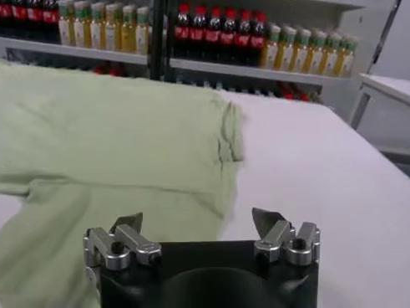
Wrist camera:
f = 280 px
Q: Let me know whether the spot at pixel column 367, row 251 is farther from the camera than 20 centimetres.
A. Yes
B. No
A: A
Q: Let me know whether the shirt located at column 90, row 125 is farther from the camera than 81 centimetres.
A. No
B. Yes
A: A
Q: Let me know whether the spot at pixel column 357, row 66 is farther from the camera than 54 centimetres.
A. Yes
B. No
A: A
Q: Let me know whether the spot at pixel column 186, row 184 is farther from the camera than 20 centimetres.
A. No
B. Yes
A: B
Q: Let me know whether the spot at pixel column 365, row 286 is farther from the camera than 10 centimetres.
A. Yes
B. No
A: A
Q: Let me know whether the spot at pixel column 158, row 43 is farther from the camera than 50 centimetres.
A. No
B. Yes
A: B
